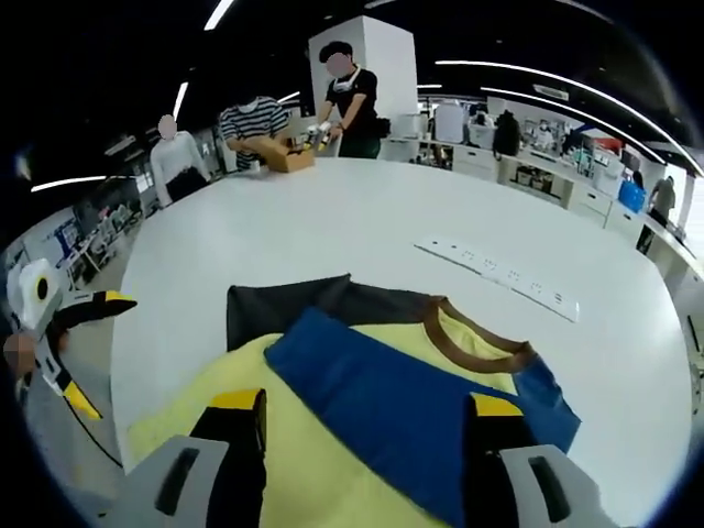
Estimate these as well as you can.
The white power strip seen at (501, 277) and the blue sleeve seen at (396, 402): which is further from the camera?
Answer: The white power strip
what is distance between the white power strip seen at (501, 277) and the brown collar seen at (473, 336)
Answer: Approximately 13.2 cm
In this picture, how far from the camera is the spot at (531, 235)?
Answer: Approximately 39.6 cm
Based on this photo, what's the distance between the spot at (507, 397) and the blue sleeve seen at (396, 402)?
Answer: Approximately 10.9 cm
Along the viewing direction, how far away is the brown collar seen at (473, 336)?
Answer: Approximately 23.1 cm
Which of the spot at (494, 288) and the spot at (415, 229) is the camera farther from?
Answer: The spot at (415, 229)
